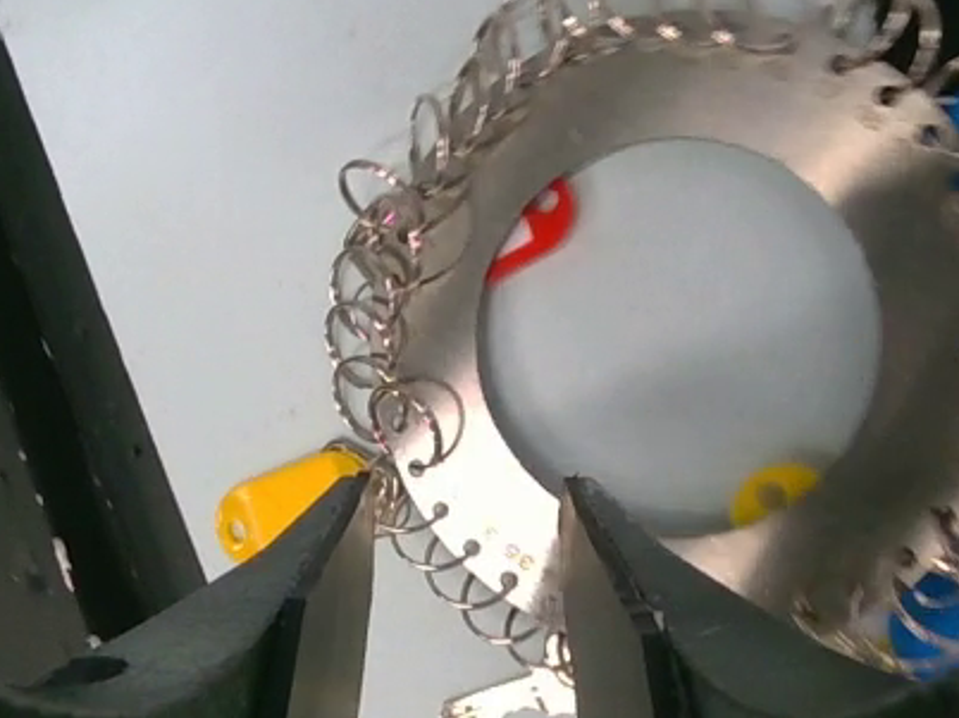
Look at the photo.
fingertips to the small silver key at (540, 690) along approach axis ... 0.6 centimetres
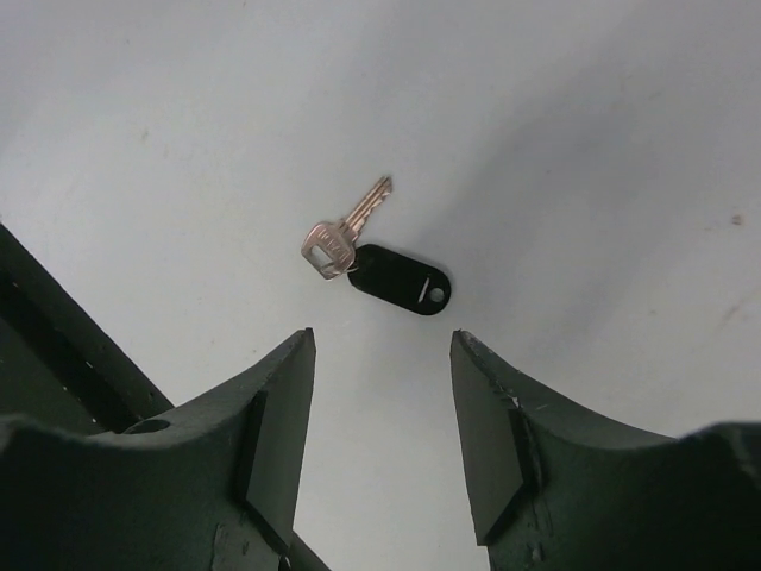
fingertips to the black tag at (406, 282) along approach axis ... 5.3 centimetres
